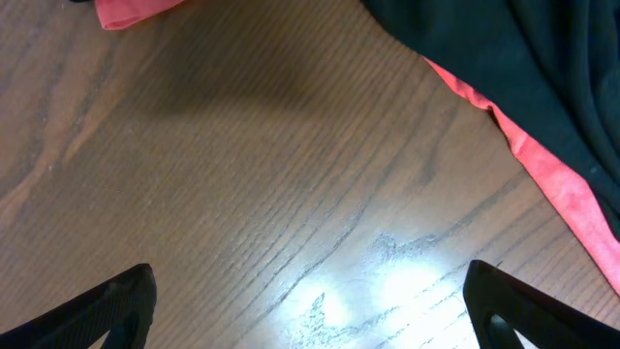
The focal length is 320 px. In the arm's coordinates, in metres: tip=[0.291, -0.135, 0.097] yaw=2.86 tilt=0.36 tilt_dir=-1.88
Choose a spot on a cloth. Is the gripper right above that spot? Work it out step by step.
Cloth: pixel (530, 49)
Spot straight below the gripper: (305, 215)
Gap right in the picture ≈ 0.130 m
Gap up in the picture ≈ 0.101 m
Picture right, in the arm's axes = (cos(yaw), sin(yaw)) = (cos(2.86), sin(2.86)) = (-0.961, 0.278)
Picture up, in the arm's axes = (-sin(yaw), cos(yaw)) = (-0.278, -0.961)
Move = gap right × picture right + gap up × picture up = 0.130 × (-0.961, 0.278) + 0.101 × (-0.278, -0.961) = (-0.153, -0.061) m
New position = tip + move = (0.291, -0.135) + (-0.153, -0.061) = (0.138, -0.196) m
Distance to move = √((-0.153)² + (-0.061)²) = 0.165 m
Lined up (within 0.02 m)? 0.165 ≥ 0.02, so no
